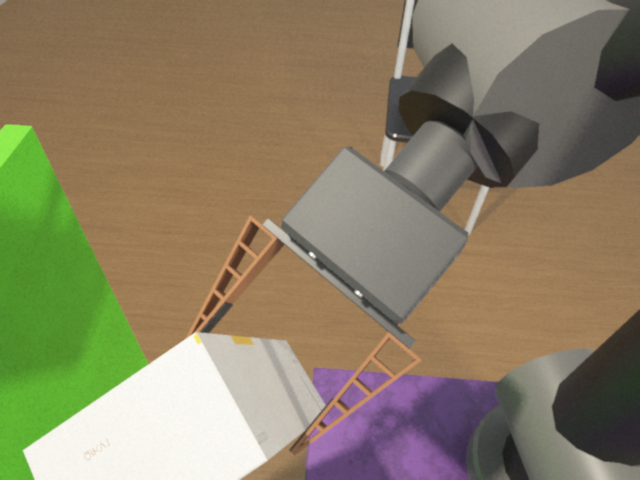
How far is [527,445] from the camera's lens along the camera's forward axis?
42.9cm

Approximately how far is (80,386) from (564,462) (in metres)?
0.44

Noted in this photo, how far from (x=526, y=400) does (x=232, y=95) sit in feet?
8.24

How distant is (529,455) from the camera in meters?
0.43

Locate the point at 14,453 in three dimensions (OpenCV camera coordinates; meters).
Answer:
(-0.237, 0.166, 0.375)

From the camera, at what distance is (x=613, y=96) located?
0.25m

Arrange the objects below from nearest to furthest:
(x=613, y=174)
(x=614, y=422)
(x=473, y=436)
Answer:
(x=614, y=422) → (x=473, y=436) → (x=613, y=174)

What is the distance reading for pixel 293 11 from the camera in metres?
3.39

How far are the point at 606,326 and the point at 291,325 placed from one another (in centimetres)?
114.4

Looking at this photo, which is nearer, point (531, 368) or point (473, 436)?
point (531, 368)

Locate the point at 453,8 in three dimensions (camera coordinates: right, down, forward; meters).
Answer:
(0.077, -0.133, 0.278)

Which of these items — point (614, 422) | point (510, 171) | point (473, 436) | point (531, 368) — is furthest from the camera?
point (473, 436)

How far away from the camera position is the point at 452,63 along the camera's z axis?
0.26m

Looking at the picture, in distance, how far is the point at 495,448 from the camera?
51.5cm

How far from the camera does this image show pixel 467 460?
1.741ft

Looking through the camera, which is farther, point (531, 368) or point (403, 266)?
point (531, 368)

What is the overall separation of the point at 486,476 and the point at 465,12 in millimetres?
443

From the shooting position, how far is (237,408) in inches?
7.69

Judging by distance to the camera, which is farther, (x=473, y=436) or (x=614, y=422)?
(x=473, y=436)

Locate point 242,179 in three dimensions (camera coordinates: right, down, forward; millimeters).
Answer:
(-355, -277, 2214)

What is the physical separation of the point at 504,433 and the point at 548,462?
12.4cm

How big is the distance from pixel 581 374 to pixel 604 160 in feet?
0.61

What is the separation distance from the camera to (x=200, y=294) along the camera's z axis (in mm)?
1788
